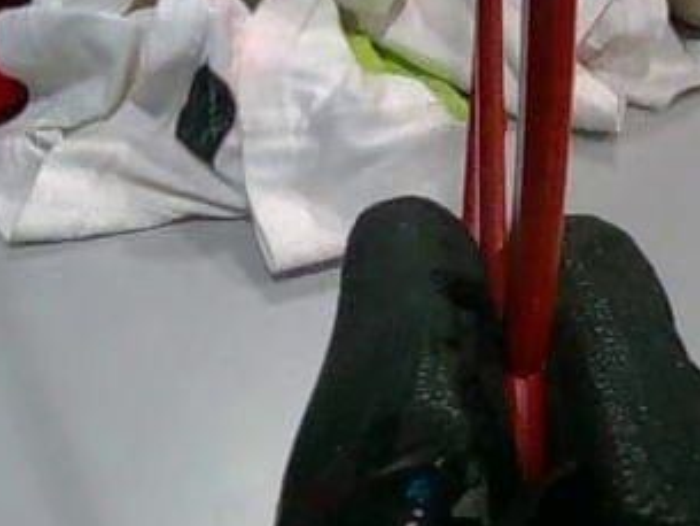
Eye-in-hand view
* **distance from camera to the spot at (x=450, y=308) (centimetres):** 7.0
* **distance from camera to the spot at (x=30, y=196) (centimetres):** 28.5
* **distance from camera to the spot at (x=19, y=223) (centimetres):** 28.0
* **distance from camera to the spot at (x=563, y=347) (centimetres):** 6.9
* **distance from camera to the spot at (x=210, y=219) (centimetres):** 29.1
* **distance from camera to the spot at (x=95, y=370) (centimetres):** 24.0
